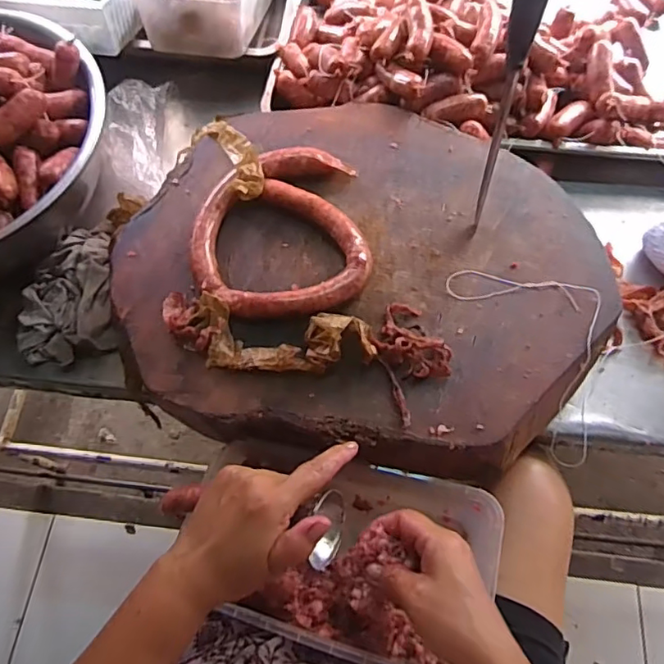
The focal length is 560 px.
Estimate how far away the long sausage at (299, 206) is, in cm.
53.8
